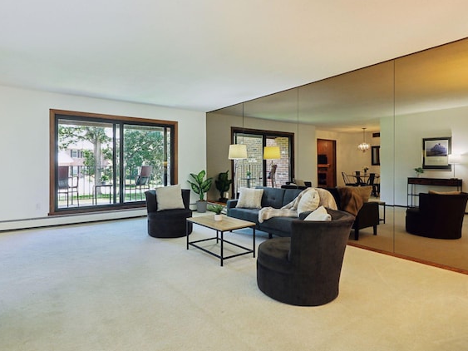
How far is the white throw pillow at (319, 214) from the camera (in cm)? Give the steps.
Edges: (303, 219), (331, 219)
True span ≈ 26.5 cm
Apparent span = 331 - 303 = 28 px
Focal length ≈ 280 px
Depth = focal length * true span / apparent span = 280 * 26.5 / 28 = 265.0 cm
